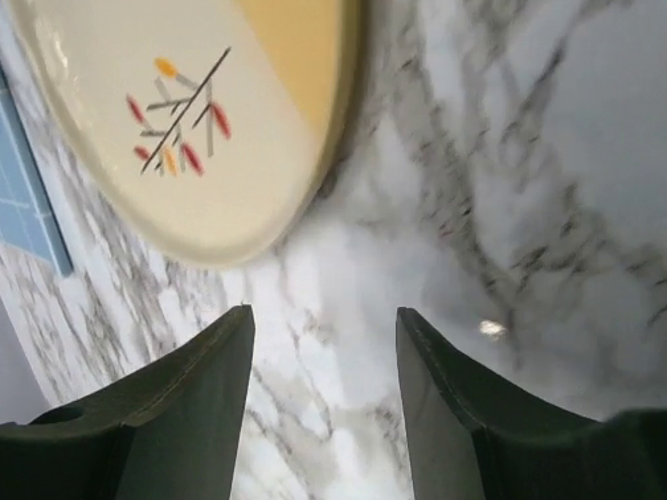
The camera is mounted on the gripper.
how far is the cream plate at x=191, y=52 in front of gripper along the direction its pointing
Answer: 85 millimeters from the fingertips.
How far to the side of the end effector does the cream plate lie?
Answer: Looks like 47 millimeters to the left.
